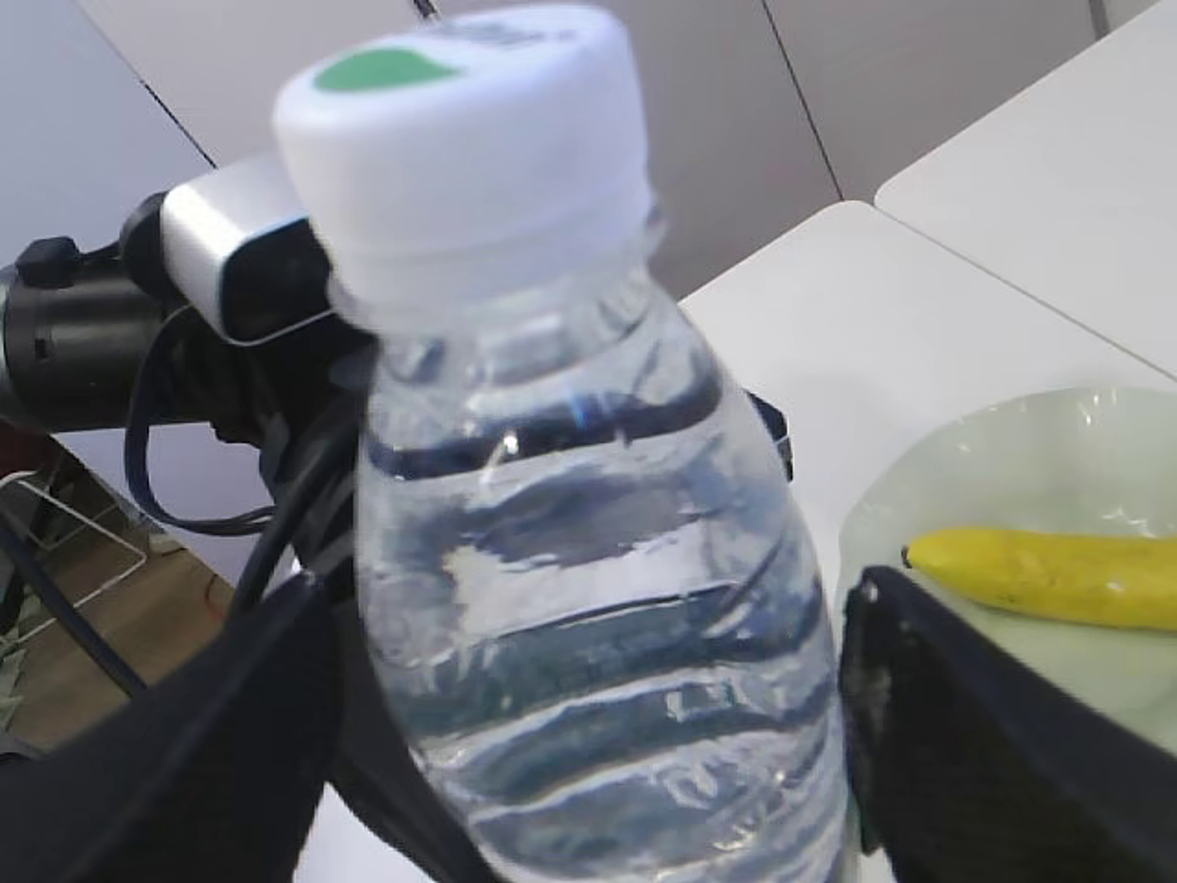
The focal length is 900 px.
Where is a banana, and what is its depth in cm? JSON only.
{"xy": [1097, 580], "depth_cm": 42.4}
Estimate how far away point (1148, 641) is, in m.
0.420
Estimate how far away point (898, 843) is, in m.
0.101
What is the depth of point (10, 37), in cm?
112.8
